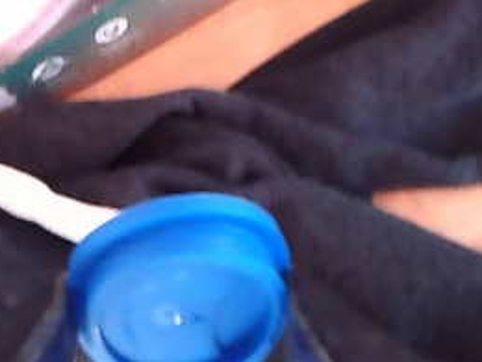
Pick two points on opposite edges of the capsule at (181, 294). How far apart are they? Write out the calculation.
Actual span ≈ 3.0 cm
Edges: (69, 294), (288, 294)
Span in the image = 288 - 69 = 219 px
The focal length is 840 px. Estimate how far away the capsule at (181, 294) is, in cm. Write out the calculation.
Depth = focal length · actual span / span in the image = 840 · 3.0 / 219 = 11.5 cm
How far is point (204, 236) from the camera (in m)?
0.112
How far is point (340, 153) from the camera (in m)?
0.271
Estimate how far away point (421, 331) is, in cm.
26.0
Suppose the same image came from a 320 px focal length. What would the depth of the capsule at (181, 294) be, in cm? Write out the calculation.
Depth = focal length · actual span / span in the image = 320 · 3.0 / 219 = 4.4 cm
